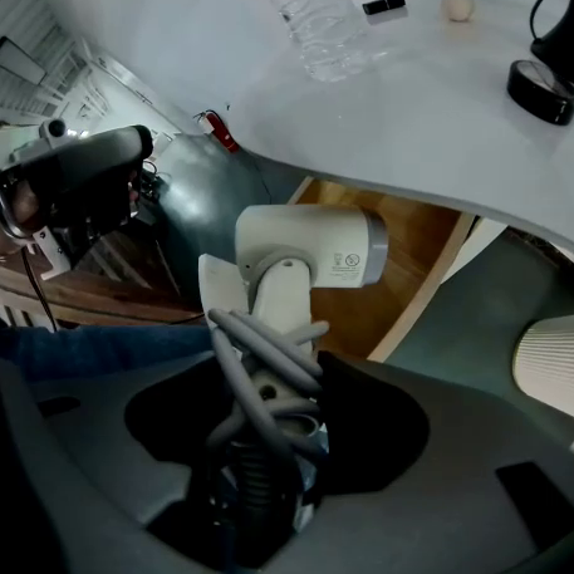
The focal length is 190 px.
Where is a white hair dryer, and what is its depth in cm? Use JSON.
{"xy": [307, 253], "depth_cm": 12.9}
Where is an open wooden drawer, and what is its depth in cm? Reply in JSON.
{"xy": [413, 263], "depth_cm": 26.0}
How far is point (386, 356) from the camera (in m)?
0.178
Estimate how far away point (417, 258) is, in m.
0.258
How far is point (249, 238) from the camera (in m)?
0.129
